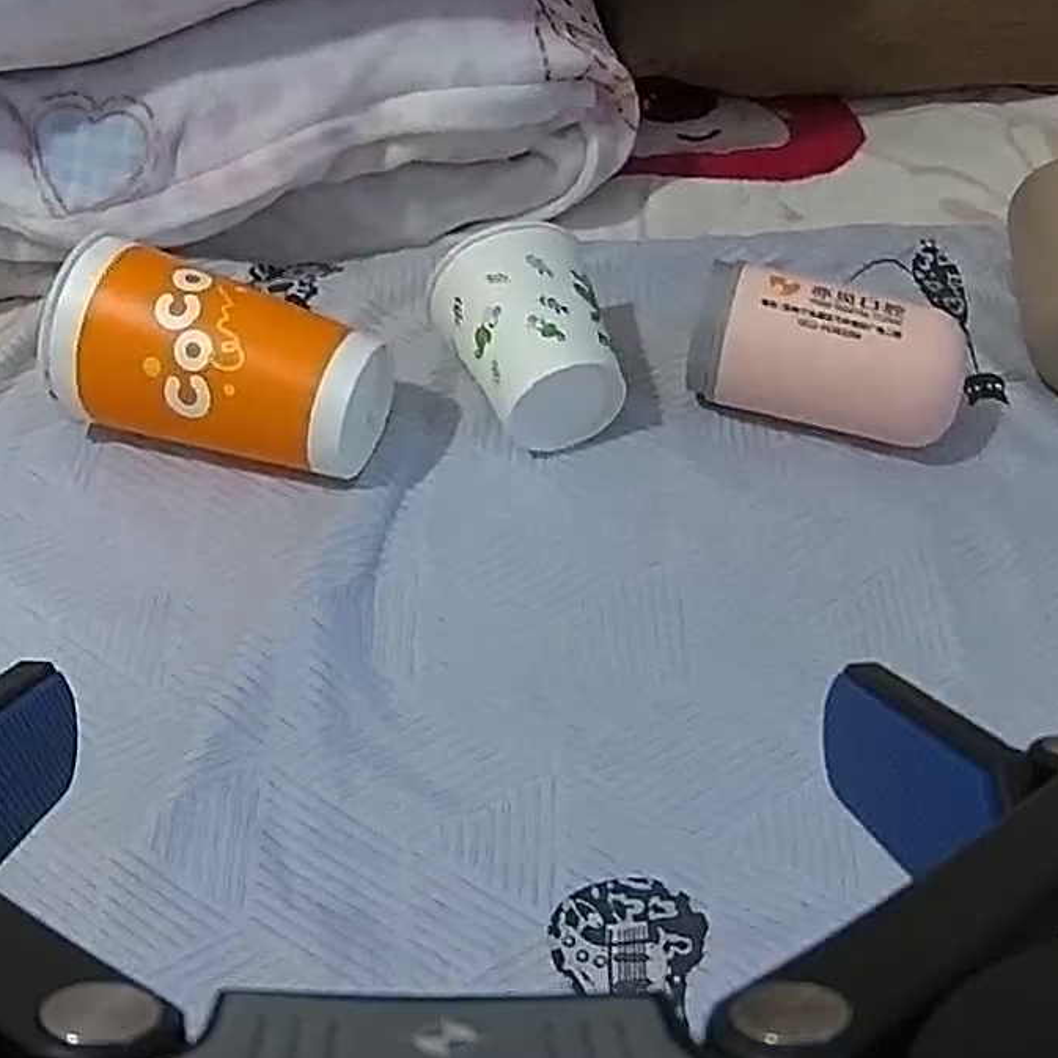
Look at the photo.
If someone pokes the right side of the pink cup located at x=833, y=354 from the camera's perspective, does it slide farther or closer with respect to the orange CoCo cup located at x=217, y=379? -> Closer
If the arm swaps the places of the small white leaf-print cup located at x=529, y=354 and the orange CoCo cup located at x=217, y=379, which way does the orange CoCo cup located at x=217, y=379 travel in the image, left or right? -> Right
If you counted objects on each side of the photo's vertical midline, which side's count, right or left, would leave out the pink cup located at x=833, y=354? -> Left
